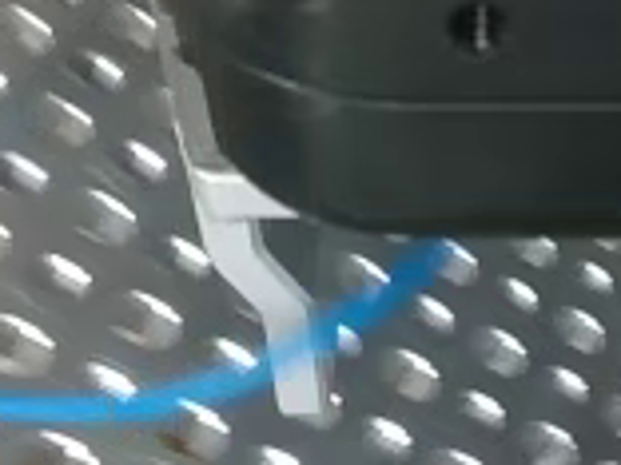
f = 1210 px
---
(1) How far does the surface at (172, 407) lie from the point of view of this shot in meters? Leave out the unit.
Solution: 0.182
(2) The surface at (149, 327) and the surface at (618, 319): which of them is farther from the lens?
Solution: surface at (618, 319)
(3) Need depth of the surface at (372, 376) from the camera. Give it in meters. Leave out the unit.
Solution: 0.198
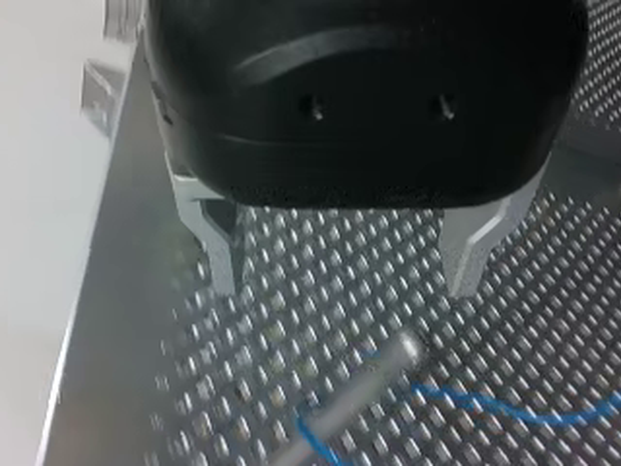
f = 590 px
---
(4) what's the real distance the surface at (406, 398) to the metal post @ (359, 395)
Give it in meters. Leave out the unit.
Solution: 0.151
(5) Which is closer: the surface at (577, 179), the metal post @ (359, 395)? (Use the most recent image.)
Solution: metal post @ (359, 395)
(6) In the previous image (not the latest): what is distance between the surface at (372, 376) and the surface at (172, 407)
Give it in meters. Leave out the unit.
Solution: 0.034
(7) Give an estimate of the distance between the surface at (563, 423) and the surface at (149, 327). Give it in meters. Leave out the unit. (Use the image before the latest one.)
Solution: 0.073
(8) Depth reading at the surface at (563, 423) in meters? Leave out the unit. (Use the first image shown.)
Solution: 0.206
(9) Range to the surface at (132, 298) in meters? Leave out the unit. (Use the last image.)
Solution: 0.329
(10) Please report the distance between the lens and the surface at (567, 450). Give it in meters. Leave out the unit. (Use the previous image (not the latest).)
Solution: 0.202
